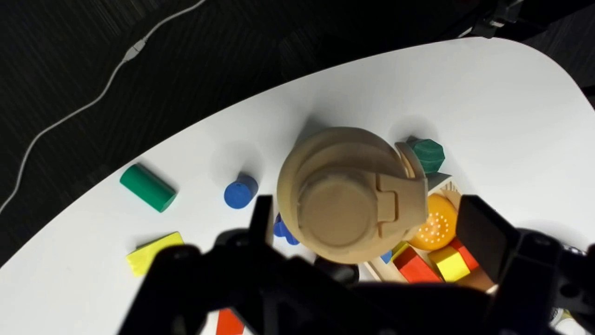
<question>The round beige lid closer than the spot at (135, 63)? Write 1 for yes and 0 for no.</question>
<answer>1</answer>
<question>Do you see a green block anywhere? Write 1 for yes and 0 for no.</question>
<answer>1</answer>
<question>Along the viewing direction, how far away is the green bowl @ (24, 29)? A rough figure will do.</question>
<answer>I can't see the green bowl here.</answer>
